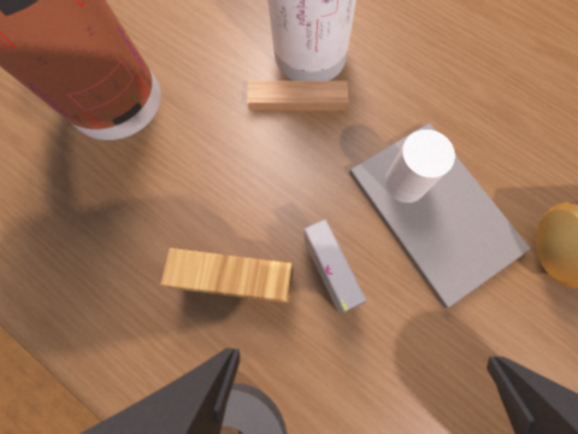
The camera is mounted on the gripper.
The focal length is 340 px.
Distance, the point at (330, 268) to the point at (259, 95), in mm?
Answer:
144
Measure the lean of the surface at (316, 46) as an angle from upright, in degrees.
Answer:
0
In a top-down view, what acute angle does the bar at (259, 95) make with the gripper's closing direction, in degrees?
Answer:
3
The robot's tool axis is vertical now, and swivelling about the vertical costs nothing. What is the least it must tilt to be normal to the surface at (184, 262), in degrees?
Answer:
0
